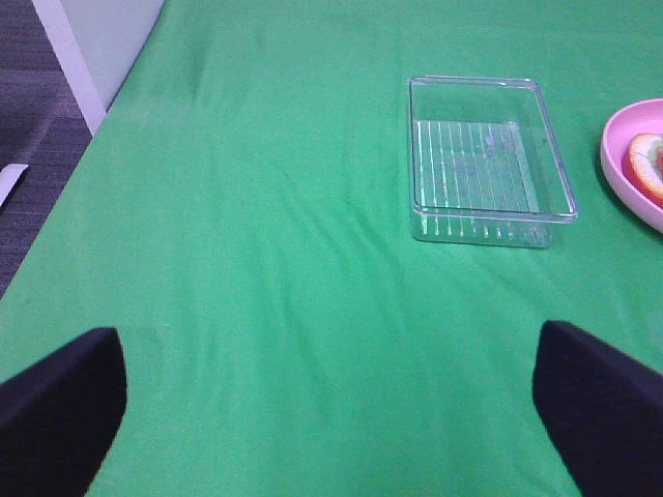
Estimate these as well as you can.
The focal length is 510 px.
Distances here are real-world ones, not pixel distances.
Measured point to point, pixel (410, 96) and pixel (583, 169) are 0.189 m apart.
From the viewpoint of this photo, pixel (520, 251) is 0.452 m away.
Of the two, pixel (505, 330) and pixel (410, 96), the farther is pixel (410, 96).
In terms of distance to the camera, between pixel (112, 167) and pixel (209, 352) the larger belongs to pixel (112, 167).
The straight-line distance between pixel (520, 251) and pixel (209, 352) is 0.276 m.
Taking depth into account, pixel (112, 167) and pixel (661, 260) are 0.519 m apart.
